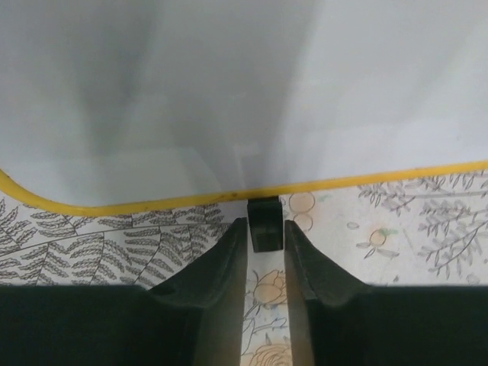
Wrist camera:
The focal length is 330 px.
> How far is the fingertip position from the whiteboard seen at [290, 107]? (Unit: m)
around 0.065 metres
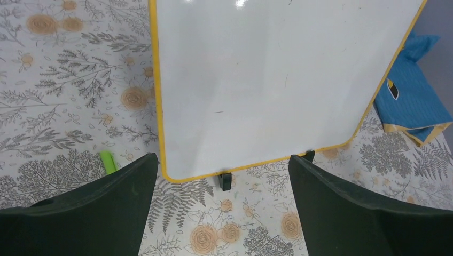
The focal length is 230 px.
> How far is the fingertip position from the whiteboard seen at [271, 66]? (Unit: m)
around 0.157 metres
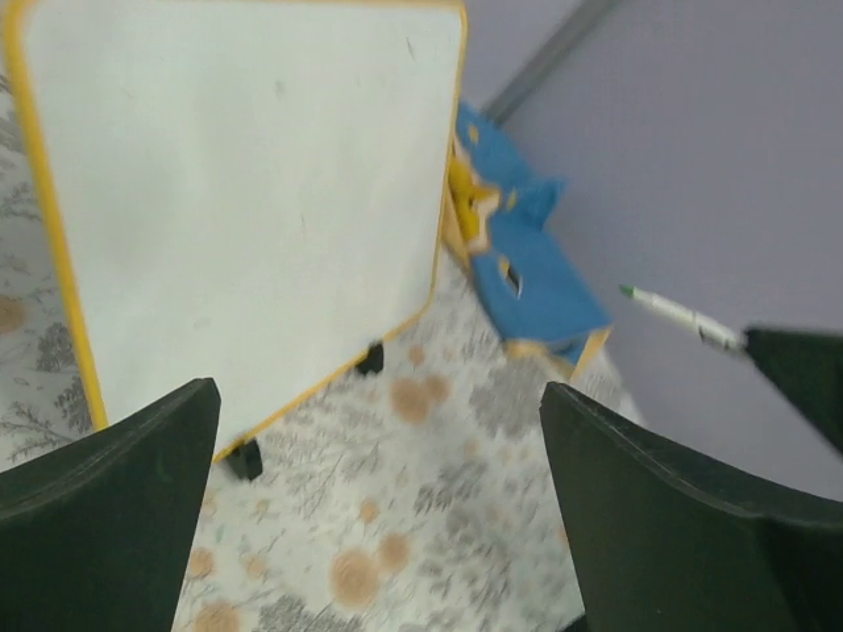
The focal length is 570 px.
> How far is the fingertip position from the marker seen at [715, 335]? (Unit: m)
around 0.194 metres
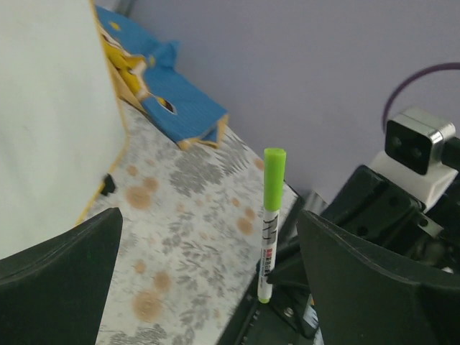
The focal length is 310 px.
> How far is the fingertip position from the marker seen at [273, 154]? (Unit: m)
around 0.050 metres
